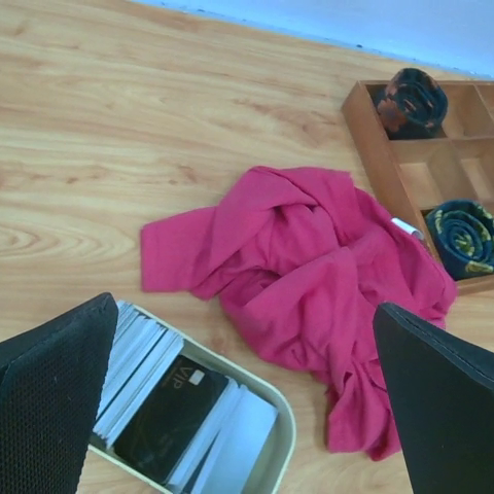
> In the frame, is the dark card to the right or to the left of the red cloth at x=297, y=249?
Left
> In this photo, which way must the dark card travel vertically to reach the red cloth at x=297, y=249: up or down?
Up
